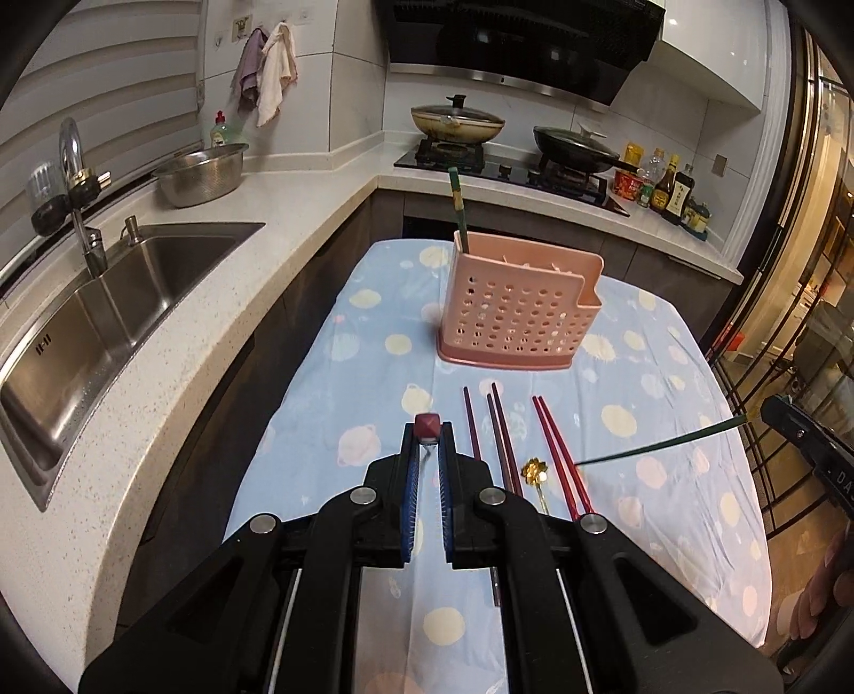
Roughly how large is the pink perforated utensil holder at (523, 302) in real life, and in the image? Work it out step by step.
Physical size ≈ 15.8 cm
Opposite edges: (511, 369), (532, 241)
Size in pixels = √((532 − 511)² + (369 − 241)²) = 130 px
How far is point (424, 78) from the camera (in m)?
1.006
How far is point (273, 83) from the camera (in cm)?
57.1
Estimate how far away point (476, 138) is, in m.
0.896
